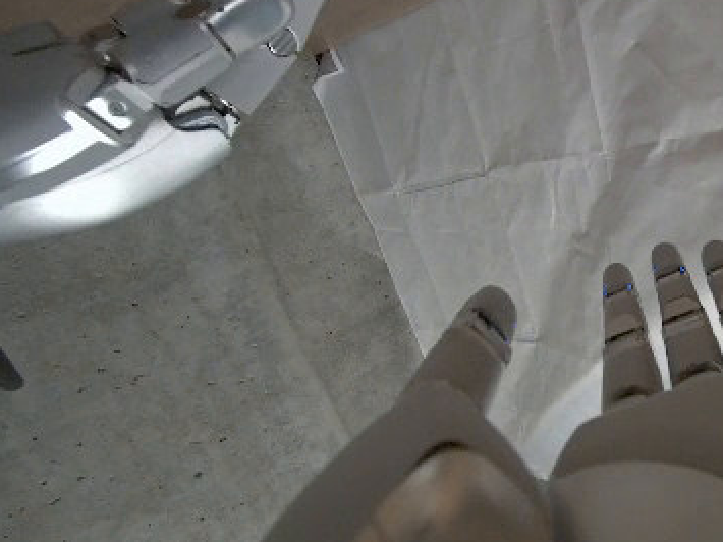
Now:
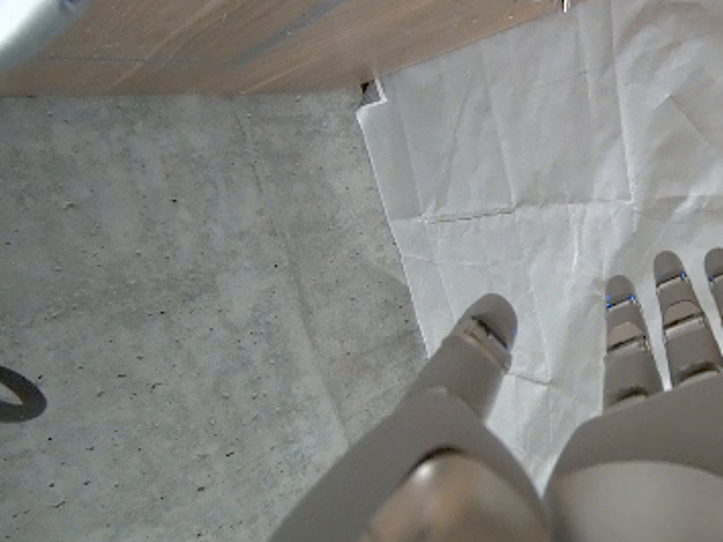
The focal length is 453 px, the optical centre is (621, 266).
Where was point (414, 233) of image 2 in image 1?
[386, 206]
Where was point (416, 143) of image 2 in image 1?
[379, 113]
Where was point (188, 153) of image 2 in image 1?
hidden
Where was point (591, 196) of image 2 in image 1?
[564, 151]
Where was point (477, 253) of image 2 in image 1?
[453, 220]
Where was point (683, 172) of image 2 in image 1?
[652, 117]
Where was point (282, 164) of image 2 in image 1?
[240, 144]
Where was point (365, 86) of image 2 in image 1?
[319, 57]
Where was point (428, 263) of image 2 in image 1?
[403, 236]
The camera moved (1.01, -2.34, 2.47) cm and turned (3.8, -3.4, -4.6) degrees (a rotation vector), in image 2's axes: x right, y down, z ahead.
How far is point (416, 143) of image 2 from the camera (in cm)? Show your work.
Match in image 1: (379, 113)
Lens distortion: small, but non-square pixels can throw off triangulation
Estimated depth ≈ 85.4 cm
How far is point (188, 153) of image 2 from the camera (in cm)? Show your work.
Match in image 1: hidden, so can't triangulate
Estimated depth ≈ 71.8 cm
